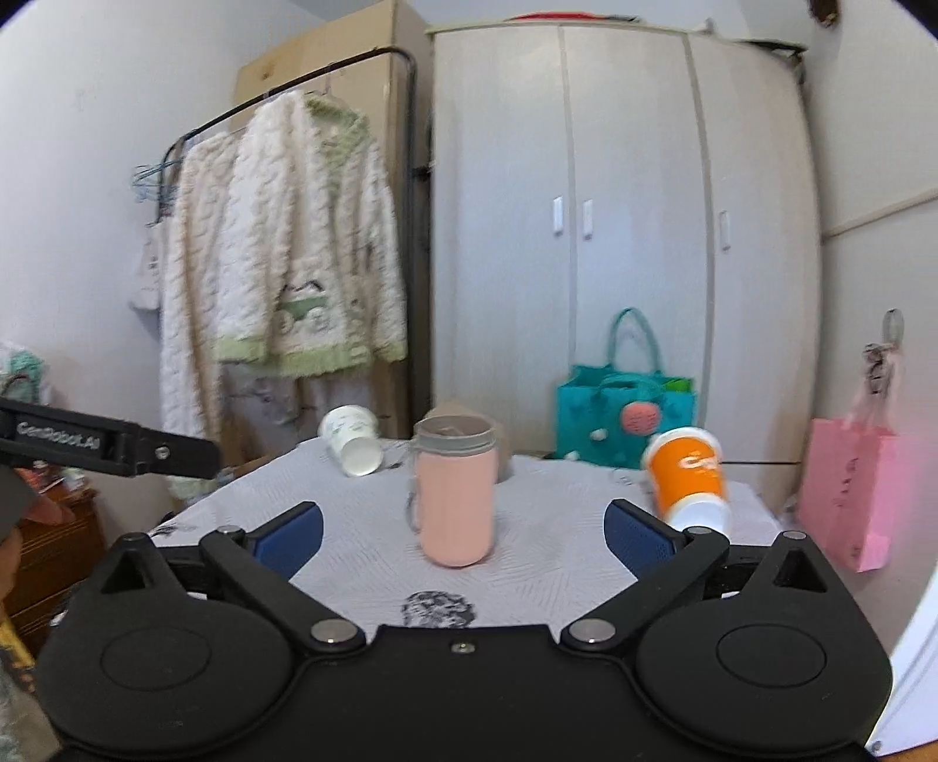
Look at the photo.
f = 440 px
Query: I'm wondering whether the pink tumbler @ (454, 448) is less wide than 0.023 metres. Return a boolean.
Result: False
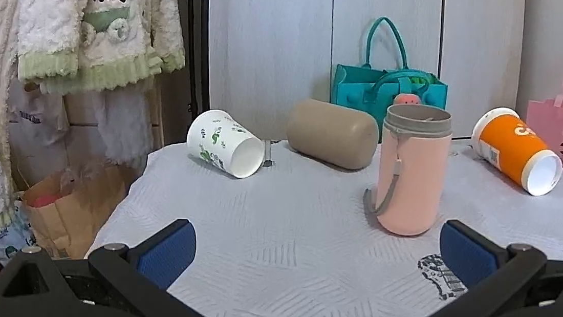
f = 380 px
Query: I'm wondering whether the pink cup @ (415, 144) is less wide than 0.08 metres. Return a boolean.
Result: True
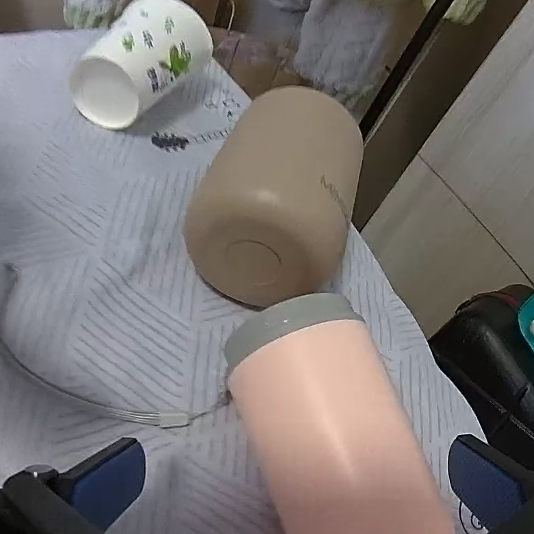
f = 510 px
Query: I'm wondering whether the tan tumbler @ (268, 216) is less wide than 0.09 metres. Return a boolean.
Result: True
